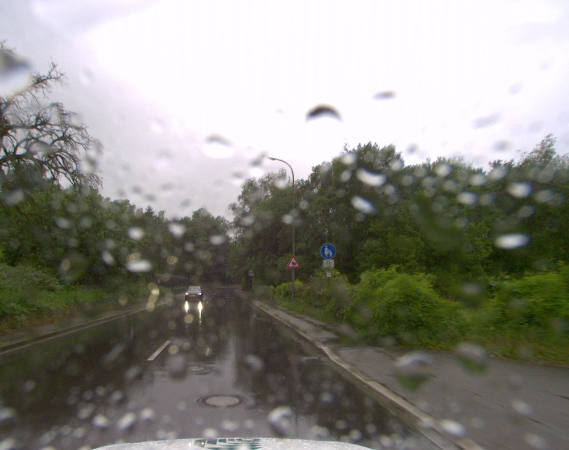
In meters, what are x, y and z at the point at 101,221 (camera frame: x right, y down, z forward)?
(-11.27, -0.25, 23.90)

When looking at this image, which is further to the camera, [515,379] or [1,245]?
[1,245]

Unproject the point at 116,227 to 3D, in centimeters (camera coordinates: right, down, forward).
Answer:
(-1241, 12, 2868)

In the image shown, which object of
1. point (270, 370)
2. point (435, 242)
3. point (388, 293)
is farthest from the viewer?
point (435, 242)

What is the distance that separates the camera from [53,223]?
22101 mm

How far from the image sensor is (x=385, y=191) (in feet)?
125

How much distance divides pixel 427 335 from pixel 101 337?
59.8 feet

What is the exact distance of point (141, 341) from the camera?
27.8 m

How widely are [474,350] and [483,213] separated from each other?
3152cm

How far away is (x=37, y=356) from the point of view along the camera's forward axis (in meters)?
13.1

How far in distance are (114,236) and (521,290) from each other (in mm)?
20635

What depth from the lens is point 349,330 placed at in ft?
39.7

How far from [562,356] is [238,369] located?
235 inches

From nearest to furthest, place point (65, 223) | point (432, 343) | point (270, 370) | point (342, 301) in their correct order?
point (270, 370) < point (432, 343) < point (342, 301) < point (65, 223)

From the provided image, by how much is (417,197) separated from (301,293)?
15.1m

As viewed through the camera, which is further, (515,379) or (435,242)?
(435,242)

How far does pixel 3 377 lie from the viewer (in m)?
11.4

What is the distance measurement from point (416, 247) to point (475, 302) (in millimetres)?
21890

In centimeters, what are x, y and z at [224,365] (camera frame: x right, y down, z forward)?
(-115, 264, 741)

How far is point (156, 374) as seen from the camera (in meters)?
6.53

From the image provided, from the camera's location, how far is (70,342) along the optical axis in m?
16.7

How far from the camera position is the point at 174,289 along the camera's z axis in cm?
5760

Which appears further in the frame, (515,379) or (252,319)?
(252,319)
